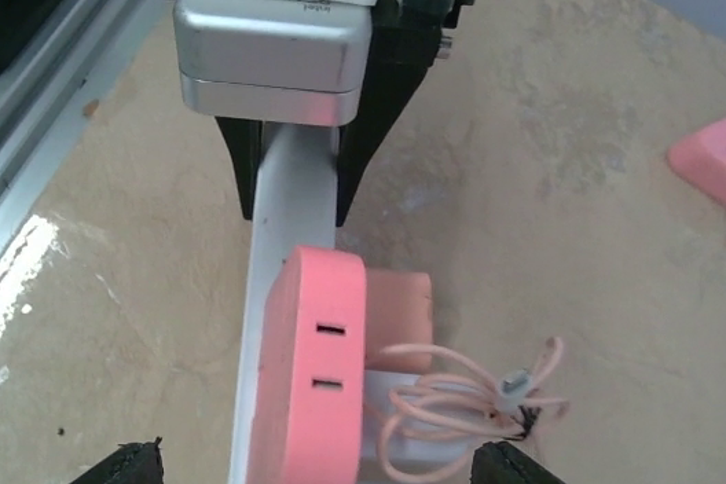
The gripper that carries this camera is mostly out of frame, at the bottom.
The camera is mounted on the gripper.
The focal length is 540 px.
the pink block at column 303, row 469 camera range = 0.116 m.
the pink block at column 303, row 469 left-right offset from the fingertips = Left 0.003 m.
